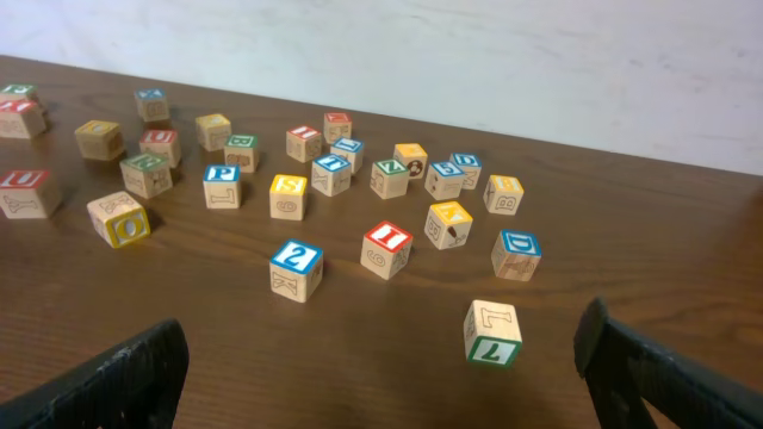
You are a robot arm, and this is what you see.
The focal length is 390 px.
1. If a robot misplaced the block at (298, 260) onto the yellow-faced cube at (117, 213)'s location, which direction in the image fixes it, right or left?
(A) left (B) right
(B) right
2. Coming at the yellow-faced cube at (117, 213) from the side opposite the gripper: is that from the left or right in the image?
(A) left (B) right
(A) left
3. In the camera image, which side of the block at (298, 260), right or left, is the one farther from the gripper?
(A) right (B) left
(B) left
